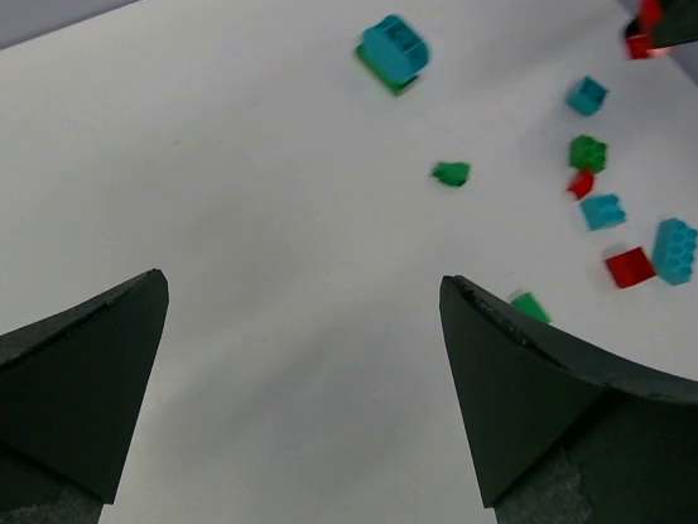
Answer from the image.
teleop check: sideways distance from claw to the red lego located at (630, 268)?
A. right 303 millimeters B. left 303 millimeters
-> A
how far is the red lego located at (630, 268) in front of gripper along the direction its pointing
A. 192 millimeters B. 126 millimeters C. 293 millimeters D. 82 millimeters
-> A
